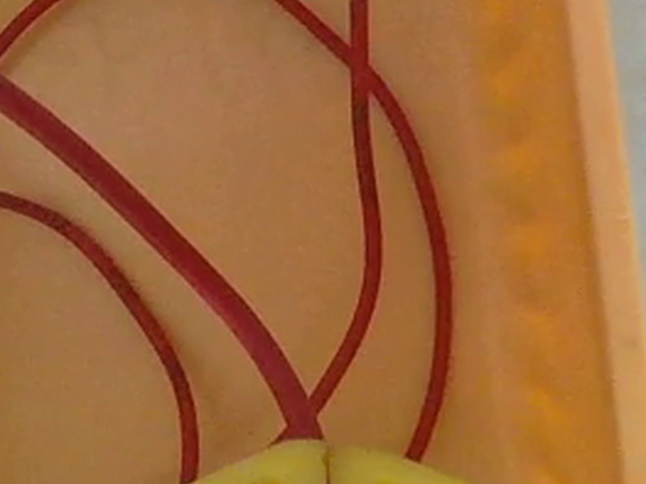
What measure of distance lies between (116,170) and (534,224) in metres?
0.087

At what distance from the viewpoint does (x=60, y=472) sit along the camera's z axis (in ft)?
0.672

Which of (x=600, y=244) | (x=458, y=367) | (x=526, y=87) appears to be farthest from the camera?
(x=458, y=367)

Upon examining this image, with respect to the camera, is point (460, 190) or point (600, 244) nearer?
point (600, 244)

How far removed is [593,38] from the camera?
0.131 m

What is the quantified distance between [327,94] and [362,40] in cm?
1.3

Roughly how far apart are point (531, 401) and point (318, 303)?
1.78 inches

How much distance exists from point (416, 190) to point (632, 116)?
4.6 cm

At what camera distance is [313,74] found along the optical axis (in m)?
0.198

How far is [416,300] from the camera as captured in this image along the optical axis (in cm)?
19.5

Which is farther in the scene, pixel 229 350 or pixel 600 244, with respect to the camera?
pixel 229 350

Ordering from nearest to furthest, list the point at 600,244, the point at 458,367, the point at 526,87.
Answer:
the point at 600,244, the point at 526,87, the point at 458,367

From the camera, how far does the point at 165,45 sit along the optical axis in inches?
7.94

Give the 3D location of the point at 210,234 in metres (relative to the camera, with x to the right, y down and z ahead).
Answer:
(-0.023, -0.002, 0.201)

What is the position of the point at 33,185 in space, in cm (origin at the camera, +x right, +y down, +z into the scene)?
(-6.2, -1.2, 20.6)

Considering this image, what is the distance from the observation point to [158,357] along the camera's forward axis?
0.202 m

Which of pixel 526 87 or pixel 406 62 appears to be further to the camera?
pixel 406 62

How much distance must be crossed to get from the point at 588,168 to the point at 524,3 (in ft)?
0.145

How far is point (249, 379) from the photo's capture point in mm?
199

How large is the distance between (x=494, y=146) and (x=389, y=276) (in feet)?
0.109

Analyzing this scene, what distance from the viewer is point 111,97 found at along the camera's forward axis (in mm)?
203

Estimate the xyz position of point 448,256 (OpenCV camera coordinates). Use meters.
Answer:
(0.025, 0.003, 0.193)

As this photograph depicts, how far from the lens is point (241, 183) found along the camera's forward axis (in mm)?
200
